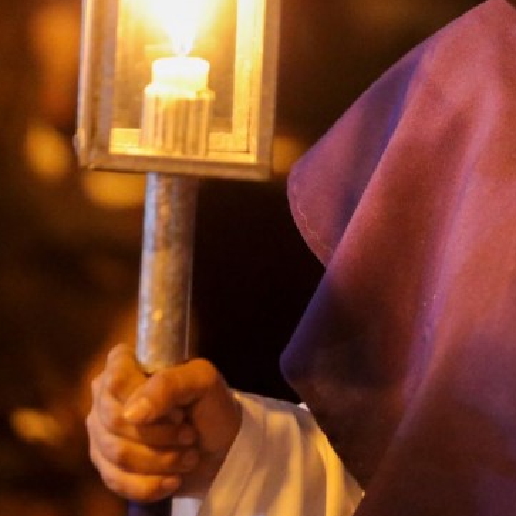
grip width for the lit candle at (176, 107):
4.3 cm
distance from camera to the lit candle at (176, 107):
110.2 cm
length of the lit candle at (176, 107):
6.4 cm
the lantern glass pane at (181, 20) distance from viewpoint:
114.1 cm
